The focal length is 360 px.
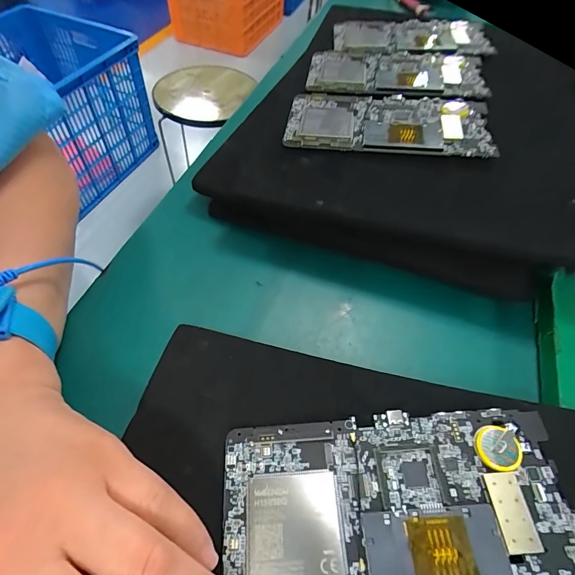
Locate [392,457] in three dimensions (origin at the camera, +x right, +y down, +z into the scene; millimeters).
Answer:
(51, 83, 174)

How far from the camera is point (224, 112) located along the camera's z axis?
100.2 centimetres

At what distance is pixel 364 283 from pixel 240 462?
0.147 meters

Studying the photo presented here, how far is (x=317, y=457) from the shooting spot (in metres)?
0.177

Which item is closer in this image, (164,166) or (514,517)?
(514,517)

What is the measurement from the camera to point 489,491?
0.162 metres

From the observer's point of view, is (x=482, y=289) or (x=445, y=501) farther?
(x=482, y=289)

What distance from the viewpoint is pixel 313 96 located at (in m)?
0.304

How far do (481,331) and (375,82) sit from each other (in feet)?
0.731

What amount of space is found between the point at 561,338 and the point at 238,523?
215 millimetres

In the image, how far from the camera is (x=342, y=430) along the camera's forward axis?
0.182 meters

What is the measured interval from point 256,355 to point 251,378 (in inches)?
0.54

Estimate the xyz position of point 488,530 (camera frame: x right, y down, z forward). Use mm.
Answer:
(86, 104, 153)

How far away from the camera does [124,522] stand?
126 millimetres

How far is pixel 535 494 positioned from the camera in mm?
162

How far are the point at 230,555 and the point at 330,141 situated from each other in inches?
10.10

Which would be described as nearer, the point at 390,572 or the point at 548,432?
the point at 390,572

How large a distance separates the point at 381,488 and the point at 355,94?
290 millimetres

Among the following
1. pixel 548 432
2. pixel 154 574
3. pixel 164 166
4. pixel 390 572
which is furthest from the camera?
pixel 164 166

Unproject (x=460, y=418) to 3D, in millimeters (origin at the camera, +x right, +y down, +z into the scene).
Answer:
(88, 66, 182)

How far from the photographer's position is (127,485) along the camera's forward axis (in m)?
0.136

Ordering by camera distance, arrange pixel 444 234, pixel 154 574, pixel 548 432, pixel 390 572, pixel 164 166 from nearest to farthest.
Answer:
pixel 154 574 → pixel 390 572 → pixel 548 432 → pixel 444 234 → pixel 164 166

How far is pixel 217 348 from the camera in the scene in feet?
0.704
